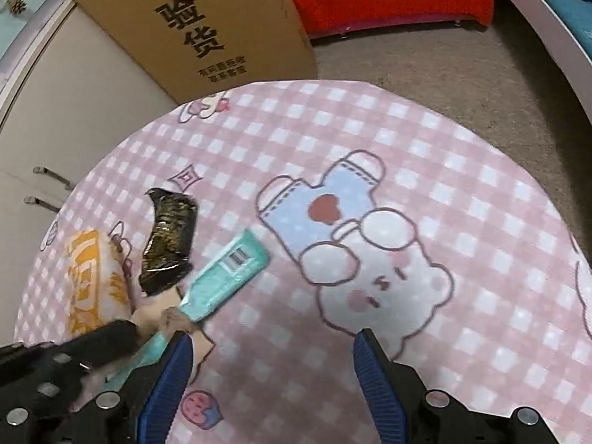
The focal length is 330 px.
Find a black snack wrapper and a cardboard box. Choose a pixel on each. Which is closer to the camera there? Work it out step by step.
Black snack wrapper: at (166, 264), depth ≈ 21.8 cm
Cardboard box: at (196, 2), depth ≈ 62.7 cm
Comparison: 21.8 < 62.7
Closer to the camera: black snack wrapper
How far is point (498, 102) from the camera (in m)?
0.84
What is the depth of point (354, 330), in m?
0.17
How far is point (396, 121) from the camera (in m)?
0.20
